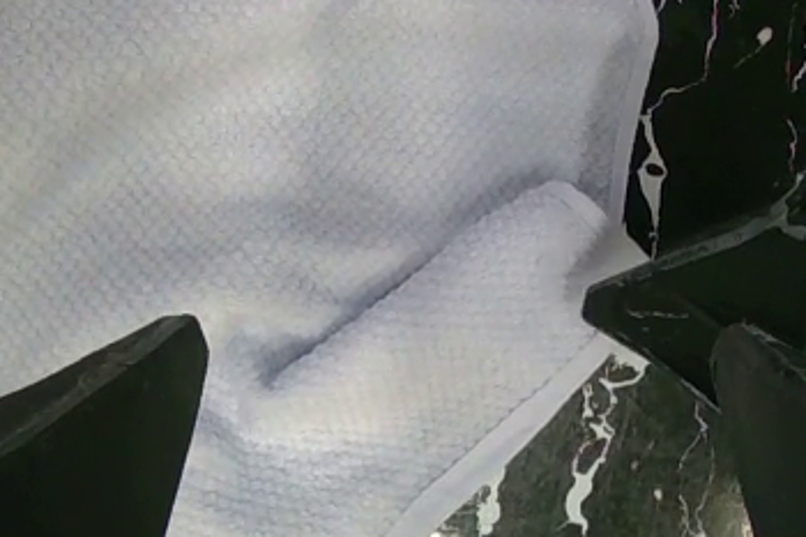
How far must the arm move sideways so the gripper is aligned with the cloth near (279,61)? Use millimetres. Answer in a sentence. Taken left-right from the claw, the cloth near (279,61) is located 63 millimetres left.
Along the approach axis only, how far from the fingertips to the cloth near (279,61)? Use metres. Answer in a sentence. Projected onto the approach axis, the distance from the fingertips to the cloth near (279,61) comes to 0.154 metres.
